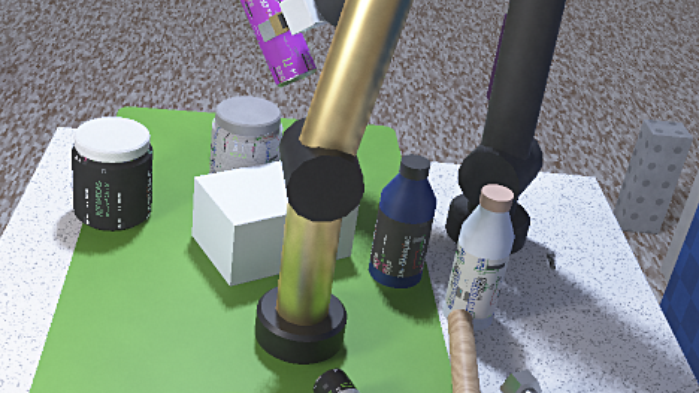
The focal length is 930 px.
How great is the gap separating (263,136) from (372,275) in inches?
7.53

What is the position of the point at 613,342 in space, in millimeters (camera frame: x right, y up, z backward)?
(264, -147, -952)

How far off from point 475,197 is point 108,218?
40.2 cm

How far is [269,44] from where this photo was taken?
109.5cm

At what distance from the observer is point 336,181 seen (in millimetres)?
764

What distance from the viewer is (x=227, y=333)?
883 mm

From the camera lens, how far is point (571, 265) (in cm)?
106.2

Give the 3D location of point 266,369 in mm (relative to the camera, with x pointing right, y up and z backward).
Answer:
(-76, -159, -849)

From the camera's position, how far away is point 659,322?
3.257 feet

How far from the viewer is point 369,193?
3.735 feet

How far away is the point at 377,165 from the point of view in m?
1.201

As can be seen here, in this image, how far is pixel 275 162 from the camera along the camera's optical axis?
1021 millimetres

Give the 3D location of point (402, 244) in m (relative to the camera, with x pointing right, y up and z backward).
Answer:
(0.054, -0.049, -0.952)

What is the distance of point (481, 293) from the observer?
0.914 metres
